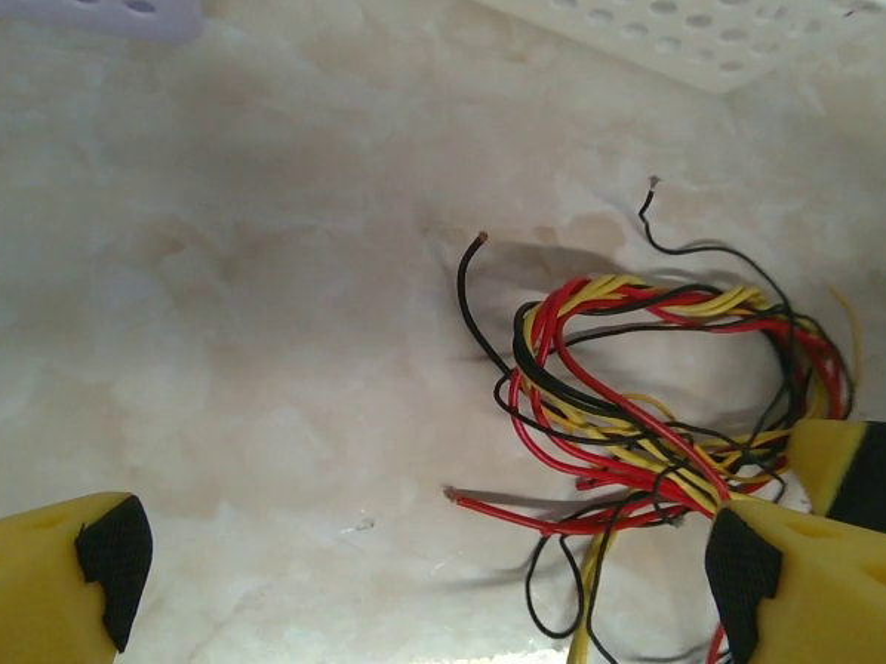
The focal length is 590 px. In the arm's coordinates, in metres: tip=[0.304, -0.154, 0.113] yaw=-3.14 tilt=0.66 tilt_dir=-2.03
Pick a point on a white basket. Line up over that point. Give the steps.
White basket: pixel (667, 18)
Going straight down, the gripper lands at: (325, 456)
Error right in the image ≈ 0.105 m
Error up in the image ≈ 0.149 m
Image right, in the arm's axes = (cos(yaw), sin(yaw)) = (cos(-3.14), sin(-3.14)) = (-1.000, -0.002)
Image up, in the arm's axes = (-sin(yaw), cos(yaw)) = (0.002, -1.000)
Move = error right × image right + error up × image up = 0.105 × (-1.000, -0.002) + 0.149 × (0.002, -1.000) = (-0.105, -0.149) m
Target = tip + move = (0.304, -0.154) + (-0.105, -0.149) = (0.199, -0.303) m
Length of the move = √((-0.105)² + (-0.149)²) = 0.182 m
Lined up before moving (within 0.02 m)? 0.182 ≥ 0.02, so no
